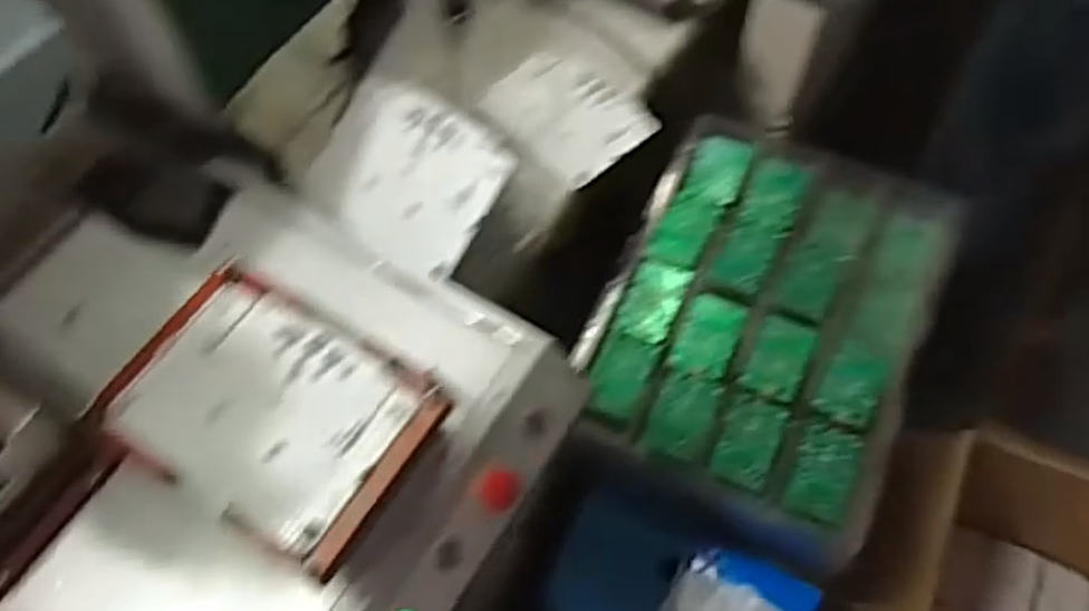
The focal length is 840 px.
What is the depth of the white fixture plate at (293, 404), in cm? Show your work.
Edge pixels: (153, 336), (389, 492)
Real span: about 20.4 cm
Span in the image = sqrt((389 - 153)^2 + (492 - 336)^2) = 283 px
Depth = focal length * real span / span in the image = 840 * 20.4 / 283 = 60.6 cm
